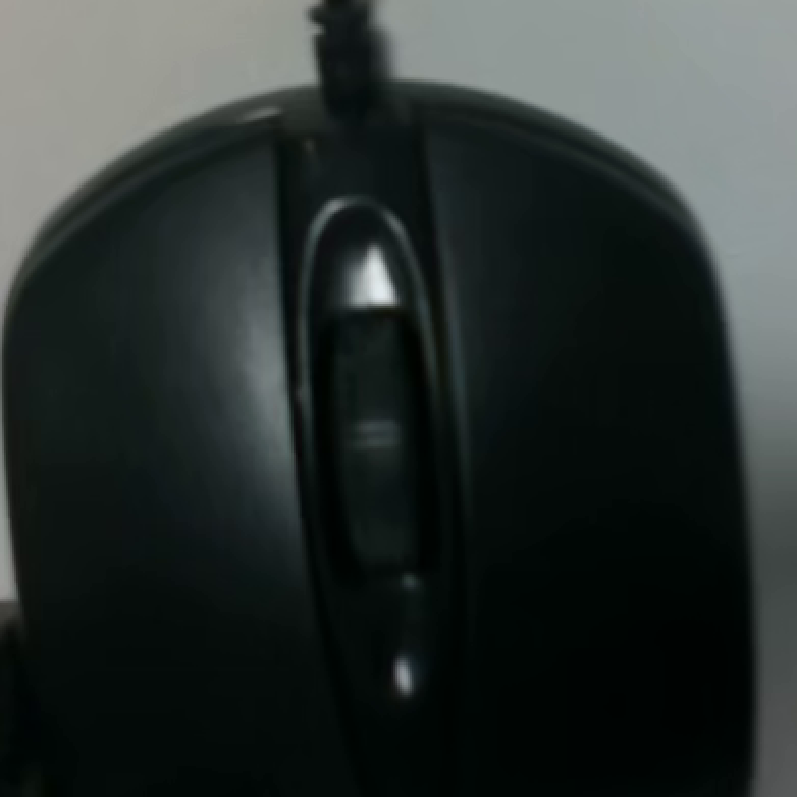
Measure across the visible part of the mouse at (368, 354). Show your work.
True size: about 5.6 cm
Endpoints: (3, 354), (730, 354)
Size in pixels = 730 - 3 = 727 px
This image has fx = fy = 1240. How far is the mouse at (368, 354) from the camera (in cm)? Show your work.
Depth = focal length * true size / size in pixels = 1240 * 5.6 / 727 = 9.6 cm
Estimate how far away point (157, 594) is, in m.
0.093
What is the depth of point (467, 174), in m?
0.092
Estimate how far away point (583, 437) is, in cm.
9.3
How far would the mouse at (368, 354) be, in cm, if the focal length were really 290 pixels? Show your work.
Depth = focal length * true size / size in pixels = 290 * 5.6 / 727 = 2.2 cm
